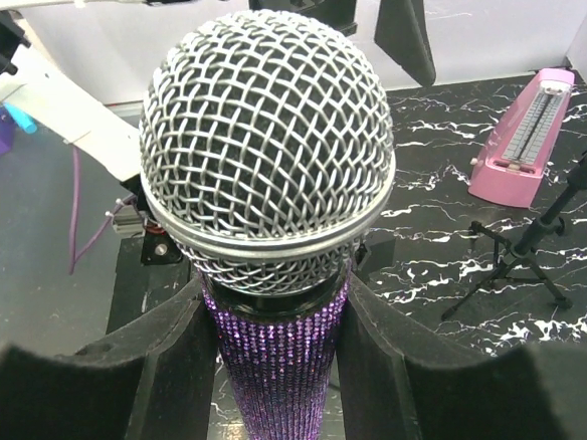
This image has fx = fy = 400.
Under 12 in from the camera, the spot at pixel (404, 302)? no
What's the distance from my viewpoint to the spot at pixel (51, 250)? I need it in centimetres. 67.0 cm
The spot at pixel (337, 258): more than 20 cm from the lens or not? no
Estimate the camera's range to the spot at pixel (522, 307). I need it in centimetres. 54.1 cm
